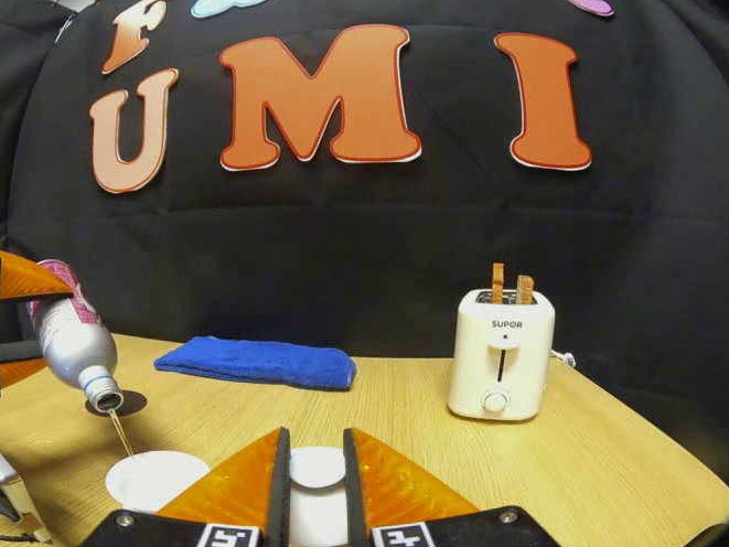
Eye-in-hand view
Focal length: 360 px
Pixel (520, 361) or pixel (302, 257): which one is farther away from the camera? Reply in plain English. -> Depth comparison of pixel (520, 361) and pixel (302, 257): the farther is pixel (302, 257).
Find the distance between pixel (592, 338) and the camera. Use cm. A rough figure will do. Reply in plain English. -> Pixel (592, 338) appears at a camera distance of 54 centimeters.
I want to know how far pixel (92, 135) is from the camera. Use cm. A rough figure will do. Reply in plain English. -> Pixel (92, 135) lies at roughly 62 centimeters from the camera.
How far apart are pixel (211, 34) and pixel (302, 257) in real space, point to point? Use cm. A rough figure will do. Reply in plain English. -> The real-world distance between pixel (211, 34) and pixel (302, 257) is approximately 61 centimeters.
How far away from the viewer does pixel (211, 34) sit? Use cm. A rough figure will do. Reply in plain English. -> The z-distance from the camera to pixel (211, 34) is 55 centimeters.
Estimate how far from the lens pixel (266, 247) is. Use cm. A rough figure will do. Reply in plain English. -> From the viewpoint of this photo, pixel (266, 247) is 62 centimeters away.
